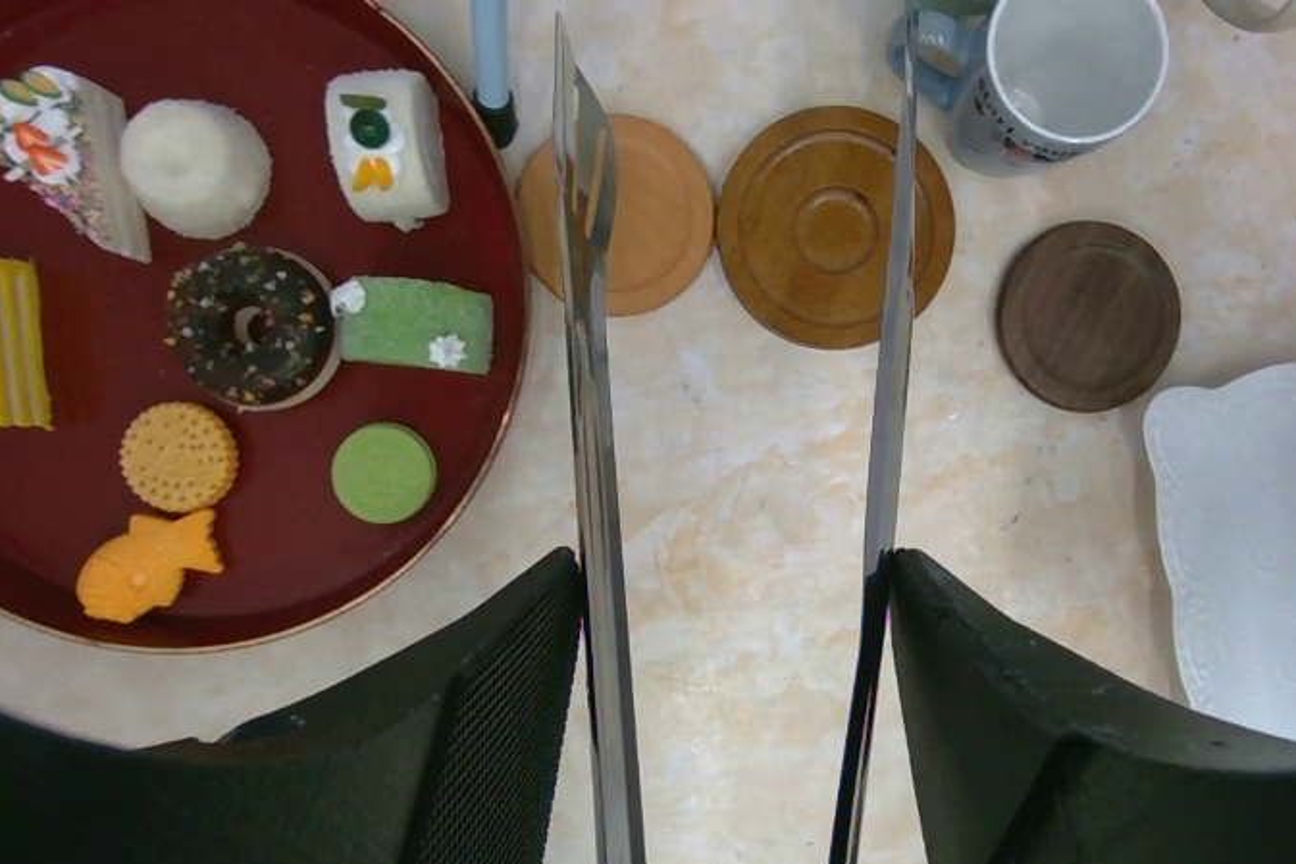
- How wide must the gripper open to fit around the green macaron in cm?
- 4.6 cm.
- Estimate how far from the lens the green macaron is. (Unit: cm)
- 36.9 cm.
